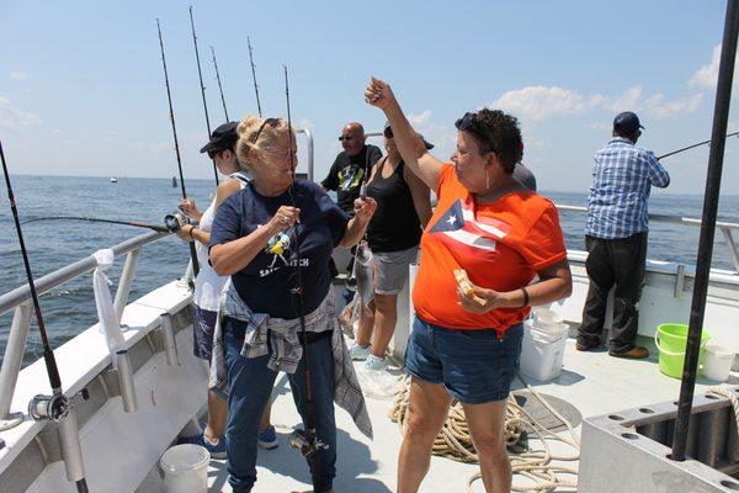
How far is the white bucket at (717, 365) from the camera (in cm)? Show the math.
Edge pixels: (719, 344), (719, 382)
Real size ≈ 29.1 cm
Size in the image = 382 − 344 = 38 px
Focal length ≈ 540 px
Distance = focal length × real size ÷ size in the image = 540 × 29.1 ÷ 38 = 413.5 cm
